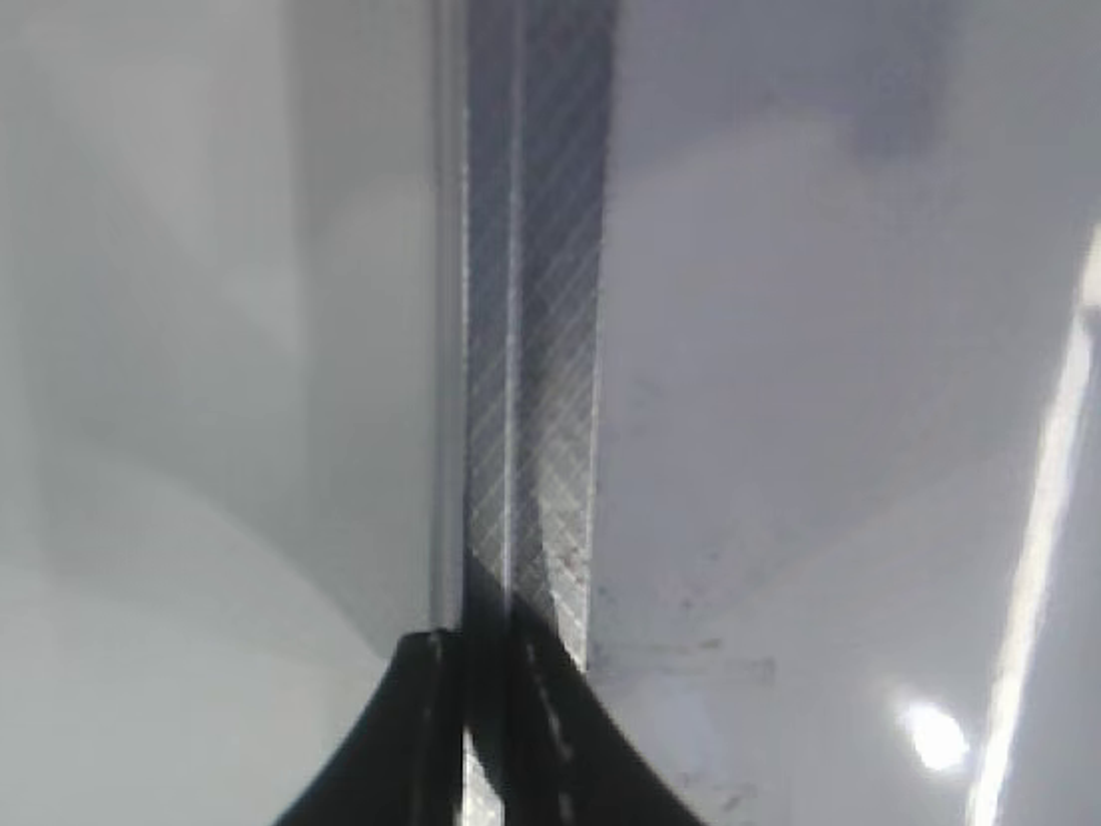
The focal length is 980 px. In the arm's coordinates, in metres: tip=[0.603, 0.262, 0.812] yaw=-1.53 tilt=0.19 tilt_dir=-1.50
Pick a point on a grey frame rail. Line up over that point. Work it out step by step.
Grey frame rail: at (533, 320)
Going straight down, the gripper lands at: (459, 638)
Offset right in the picture ~ 0.009 m
Offset up in the picture ~ 0.045 m
Picture right, in the arm's axes = (cos(yaw), sin(yaw)) = (cos(-1.53), sin(-1.53)) = (0.041, -0.999)
Picture up, in the arm's axes = (-sin(yaw), cos(yaw)) = (0.999, 0.041)
Move = offset right * picture right + offset up * picture up = 0.009 * (0.041, -0.999) + 0.045 * (0.999, 0.041) = (0.045, -0.007) m
Target = tip + move = (0.603, 0.262) + (0.045, -0.007) = (0.648, 0.255) m
Length of the move = sqrt(0.045**2 + (-0.007)**2) = 0.046 m
Lined up before the move (within 0.02 m)? 0.046 >= 0.02, so no
